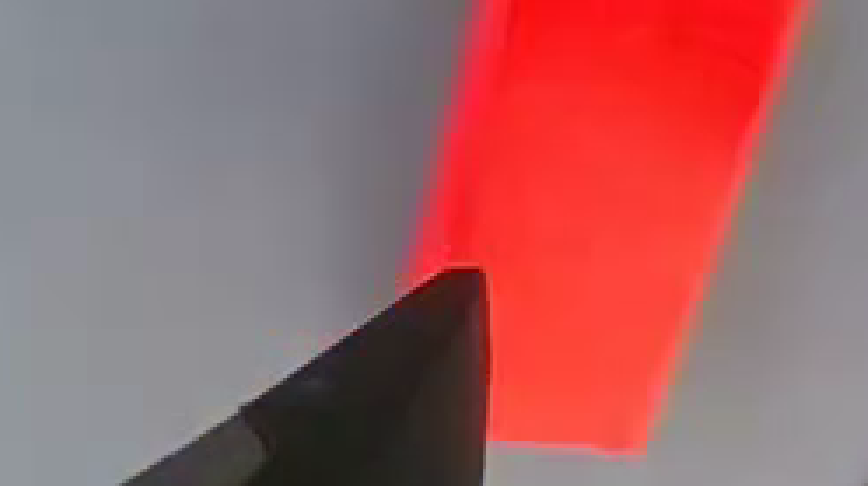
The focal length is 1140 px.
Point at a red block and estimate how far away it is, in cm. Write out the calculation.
Pixel: (610, 155)
Endpoints: (437, 140), (728, 216)
Apparent size = √((728 - 437)² + (216 - 140)²) = 301 px
Actual size ≈ 3.1 cm
Distance = focal length × actual size / apparent size = 1140 × 3.1 / 301 = 11.7 cm
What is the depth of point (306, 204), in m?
0.13
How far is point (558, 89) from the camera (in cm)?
11.0
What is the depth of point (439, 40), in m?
0.12
